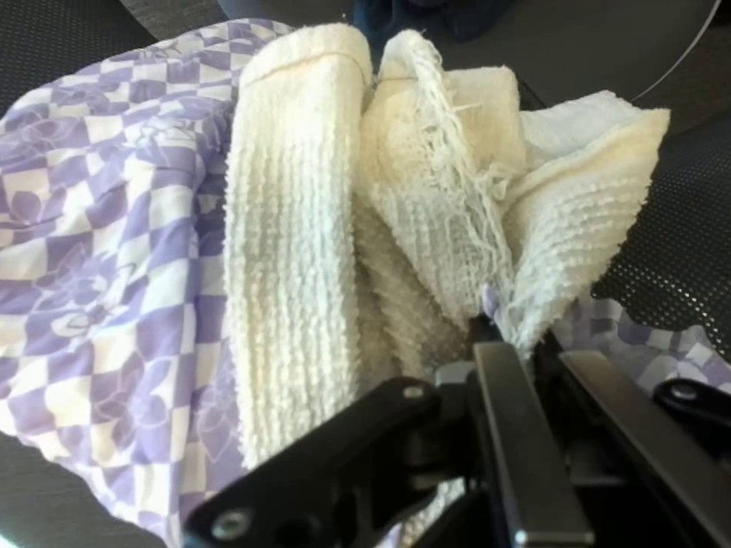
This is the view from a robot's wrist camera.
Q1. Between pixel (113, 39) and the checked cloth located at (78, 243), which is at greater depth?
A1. pixel (113, 39)

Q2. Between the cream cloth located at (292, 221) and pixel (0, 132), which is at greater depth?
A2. pixel (0, 132)

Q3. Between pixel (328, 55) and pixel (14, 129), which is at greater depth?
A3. pixel (14, 129)

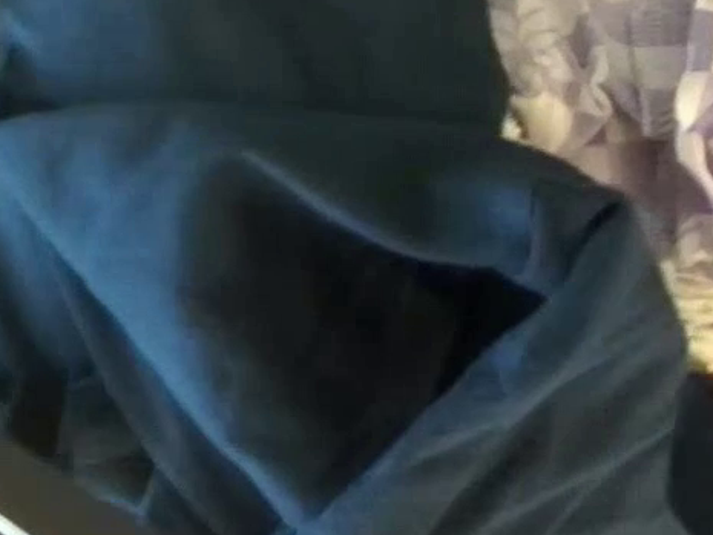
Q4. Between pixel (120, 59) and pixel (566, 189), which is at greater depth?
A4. pixel (120, 59)

